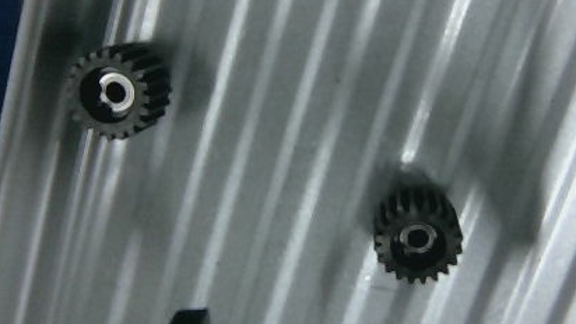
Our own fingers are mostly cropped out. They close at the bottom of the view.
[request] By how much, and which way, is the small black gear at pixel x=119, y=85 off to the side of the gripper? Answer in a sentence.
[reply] The lateral shift required before the jaws line up with the small black gear at pixel x=119, y=85 is 0.067m left.
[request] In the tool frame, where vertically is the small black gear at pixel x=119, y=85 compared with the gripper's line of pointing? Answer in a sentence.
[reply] In the wrist camera image, the vertical offset of the small black gear at pixel x=119, y=85 from the gripper's pointing line is 0.058m up.
